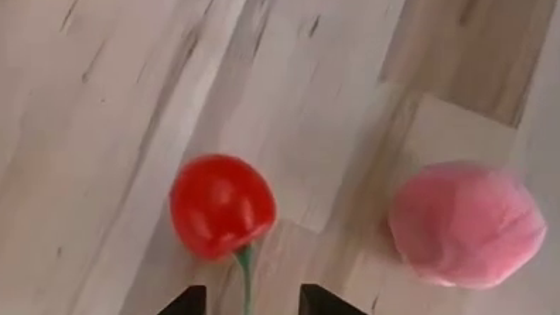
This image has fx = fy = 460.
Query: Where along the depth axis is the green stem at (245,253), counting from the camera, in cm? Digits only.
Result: 12.0
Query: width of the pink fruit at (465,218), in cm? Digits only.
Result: 3.0
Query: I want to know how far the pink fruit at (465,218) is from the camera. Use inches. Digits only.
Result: 4.0
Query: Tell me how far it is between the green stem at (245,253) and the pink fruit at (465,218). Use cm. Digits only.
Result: 5.2
